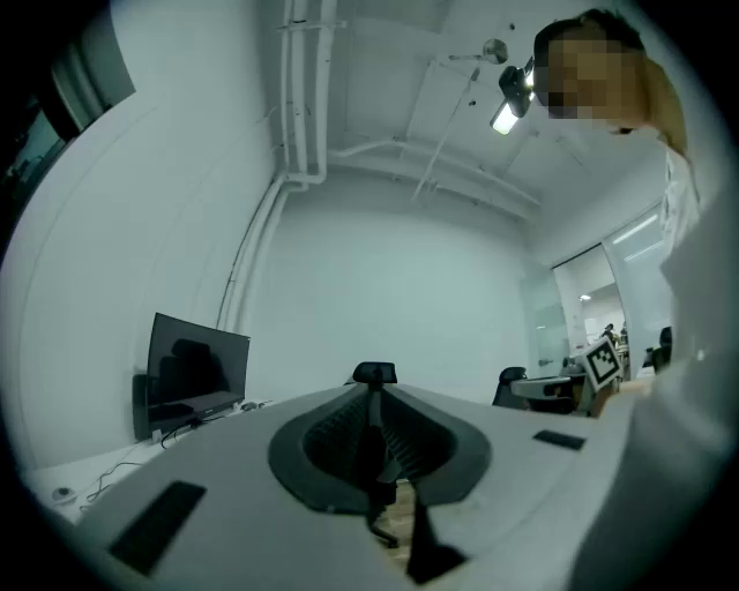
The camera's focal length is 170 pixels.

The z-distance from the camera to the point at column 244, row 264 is 1.0 m.
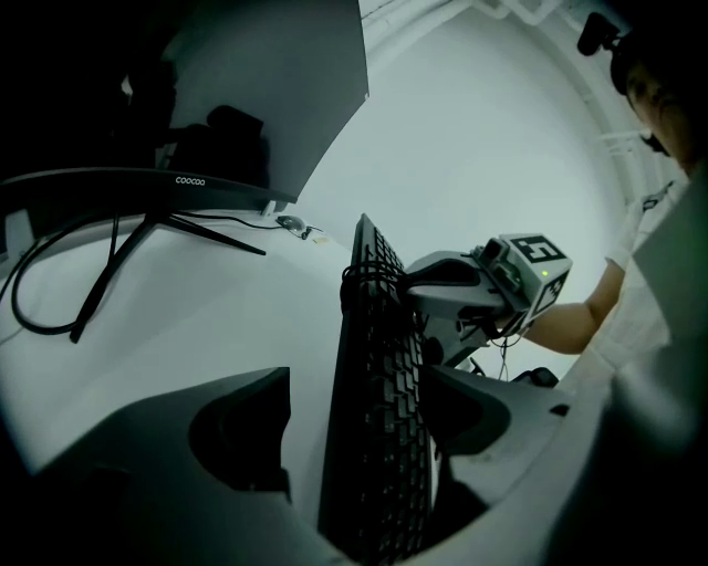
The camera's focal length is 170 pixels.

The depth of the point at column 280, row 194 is 0.3 m.
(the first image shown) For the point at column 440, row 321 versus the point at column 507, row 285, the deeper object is the point at column 507, row 285.
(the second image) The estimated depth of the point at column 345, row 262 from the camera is 0.7 m.
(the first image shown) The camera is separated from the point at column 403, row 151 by 1.9 m.
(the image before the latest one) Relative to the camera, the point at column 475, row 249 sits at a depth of 2.1 m.
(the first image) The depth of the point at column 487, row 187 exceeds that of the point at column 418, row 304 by 0.5 m.
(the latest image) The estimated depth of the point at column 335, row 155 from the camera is 0.7 m.
